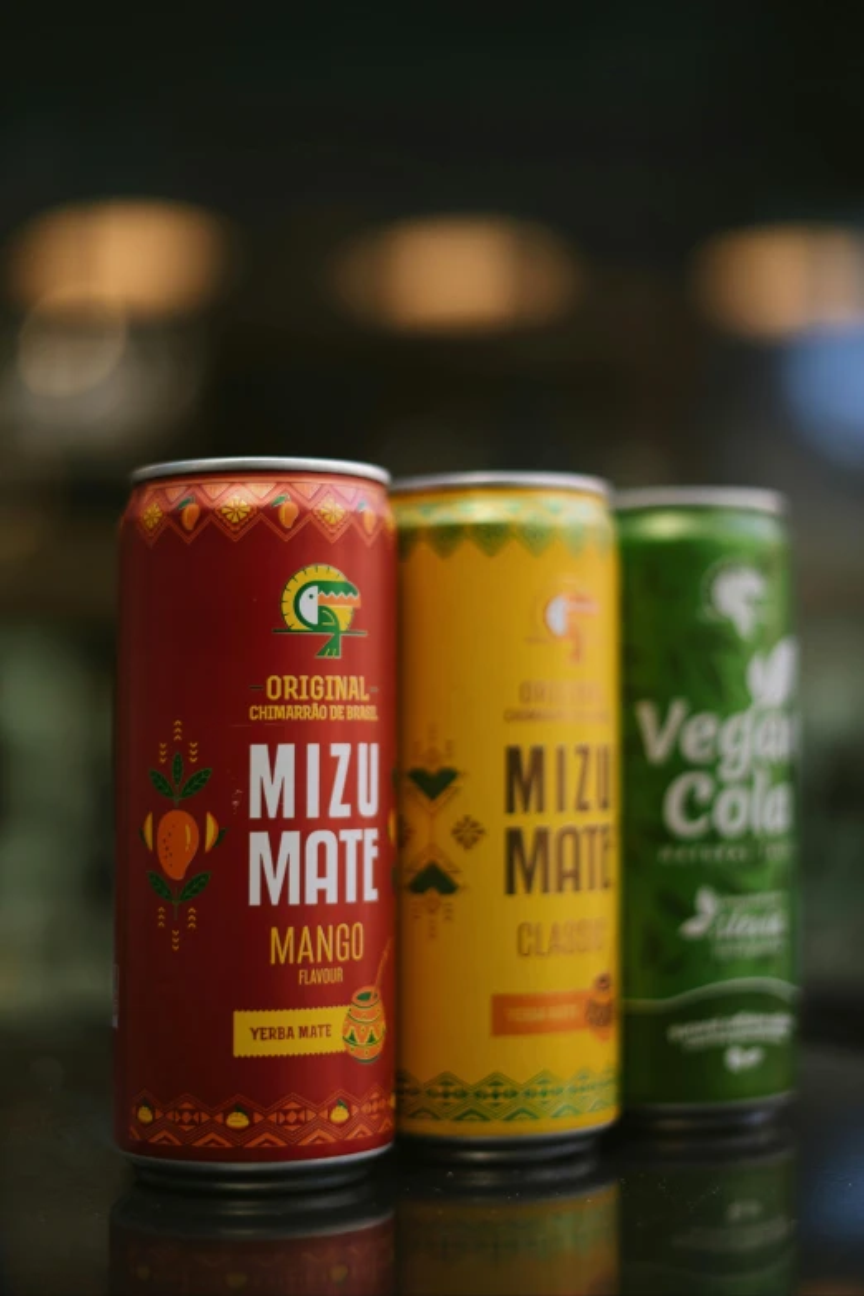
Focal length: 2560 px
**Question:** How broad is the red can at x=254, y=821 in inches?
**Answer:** 2.2

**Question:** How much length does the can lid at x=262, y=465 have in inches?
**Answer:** 2.1

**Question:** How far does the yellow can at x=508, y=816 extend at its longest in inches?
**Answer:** 5.8

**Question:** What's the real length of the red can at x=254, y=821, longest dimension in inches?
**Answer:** 5.8

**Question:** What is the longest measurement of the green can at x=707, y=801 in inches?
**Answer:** 5.7

